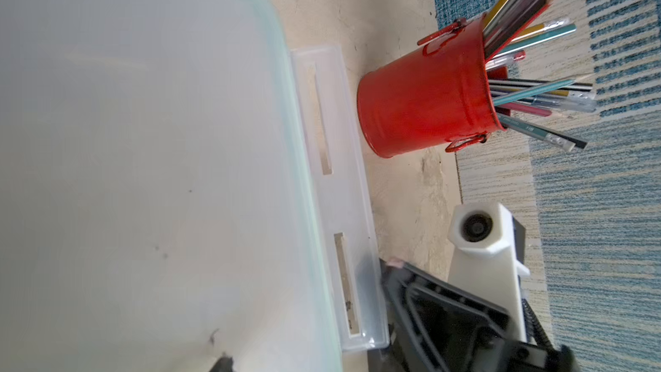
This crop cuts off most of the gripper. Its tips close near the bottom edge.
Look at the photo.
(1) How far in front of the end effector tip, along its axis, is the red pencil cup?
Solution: Roughly 20.1 centimetres
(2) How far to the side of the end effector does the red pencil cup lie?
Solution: Right: 10.2 centimetres
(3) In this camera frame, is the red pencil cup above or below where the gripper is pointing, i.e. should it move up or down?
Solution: Up
